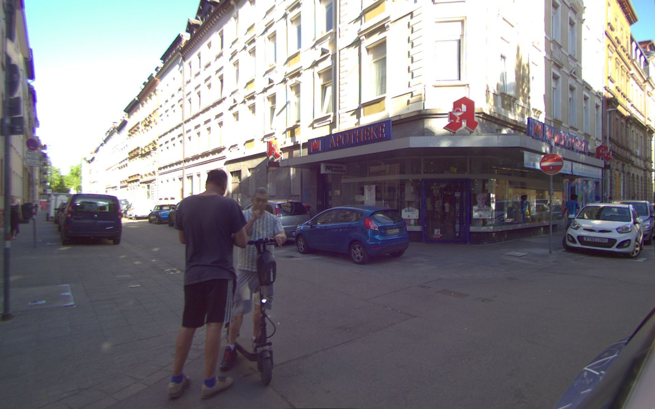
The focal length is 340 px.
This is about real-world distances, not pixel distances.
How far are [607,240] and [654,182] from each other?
34.9 metres

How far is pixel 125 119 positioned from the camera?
54526mm

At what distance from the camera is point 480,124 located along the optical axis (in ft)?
36.8

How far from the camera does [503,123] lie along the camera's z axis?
1224 cm

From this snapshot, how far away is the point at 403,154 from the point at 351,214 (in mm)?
4079

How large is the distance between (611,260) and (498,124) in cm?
540

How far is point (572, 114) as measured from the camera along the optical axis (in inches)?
726

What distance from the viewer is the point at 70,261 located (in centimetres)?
861

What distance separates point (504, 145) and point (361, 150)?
169 inches

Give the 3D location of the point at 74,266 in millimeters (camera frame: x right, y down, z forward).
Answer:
(-5905, 1494, 8046)

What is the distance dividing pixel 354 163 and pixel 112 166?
228 feet

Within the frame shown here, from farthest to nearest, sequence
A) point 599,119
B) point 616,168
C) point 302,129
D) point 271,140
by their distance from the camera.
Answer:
point 616,168 > point 599,119 > point 271,140 > point 302,129

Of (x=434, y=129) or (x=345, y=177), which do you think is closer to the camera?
(x=434, y=129)

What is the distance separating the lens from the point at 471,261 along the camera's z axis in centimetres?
856

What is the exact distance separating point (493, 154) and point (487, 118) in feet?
4.01

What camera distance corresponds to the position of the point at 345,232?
29.7ft

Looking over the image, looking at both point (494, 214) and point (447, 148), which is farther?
point (494, 214)

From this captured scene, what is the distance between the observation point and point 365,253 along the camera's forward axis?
8.52 m

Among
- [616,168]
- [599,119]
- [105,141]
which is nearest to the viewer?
[599,119]

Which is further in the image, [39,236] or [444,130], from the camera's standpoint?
[39,236]

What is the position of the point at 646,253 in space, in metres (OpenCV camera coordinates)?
(9.26, 1.45, 9.70)

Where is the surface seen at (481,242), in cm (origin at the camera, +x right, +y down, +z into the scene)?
(547, 139, 1172)

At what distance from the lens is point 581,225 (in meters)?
10.1
